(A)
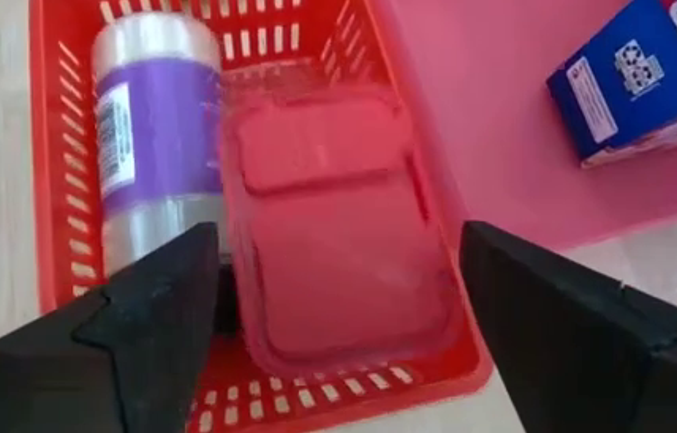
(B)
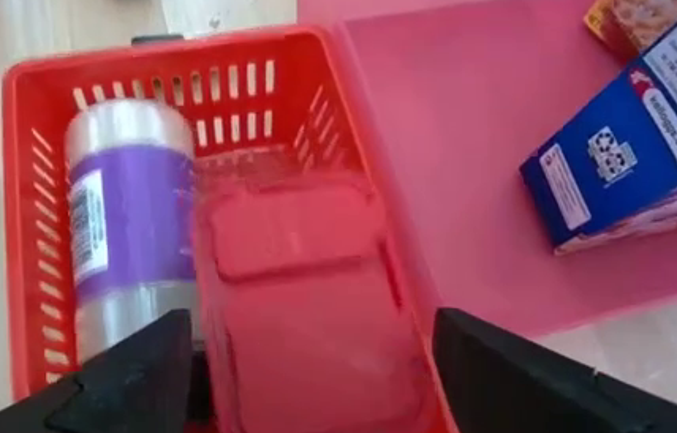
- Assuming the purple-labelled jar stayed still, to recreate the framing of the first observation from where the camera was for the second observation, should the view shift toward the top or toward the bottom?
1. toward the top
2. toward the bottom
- 2
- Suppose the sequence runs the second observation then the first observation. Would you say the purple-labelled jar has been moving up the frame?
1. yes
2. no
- 1
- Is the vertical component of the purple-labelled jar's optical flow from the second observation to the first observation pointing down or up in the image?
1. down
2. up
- 2
